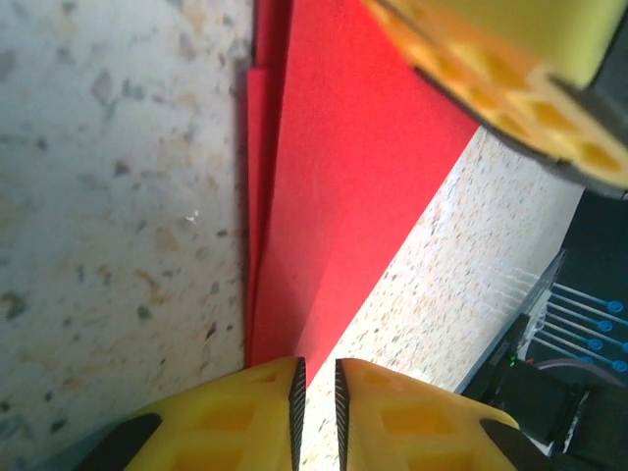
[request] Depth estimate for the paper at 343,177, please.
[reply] about 7.9 centimetres
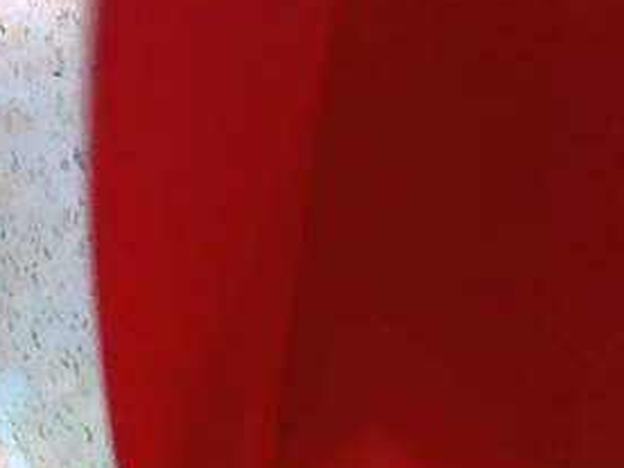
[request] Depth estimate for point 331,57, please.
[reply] about 9.2 centimetres
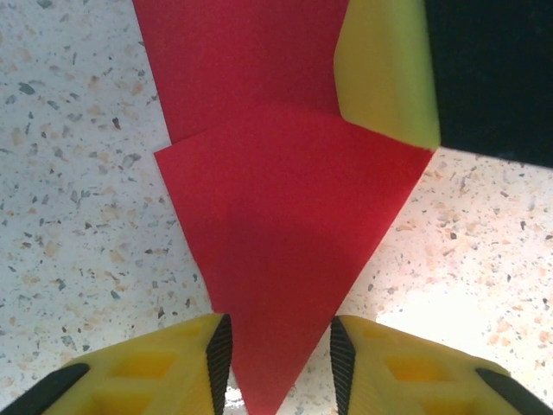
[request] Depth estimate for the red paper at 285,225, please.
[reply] about 10.2 centimetres
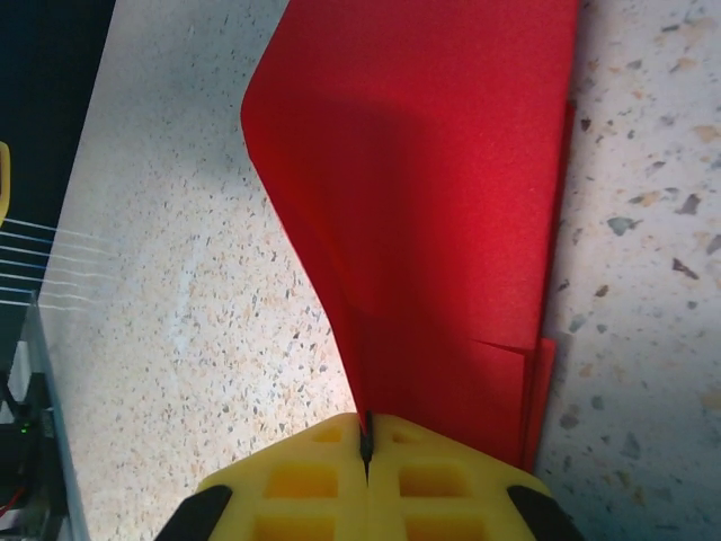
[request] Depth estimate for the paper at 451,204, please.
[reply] about 9.3 centimetres
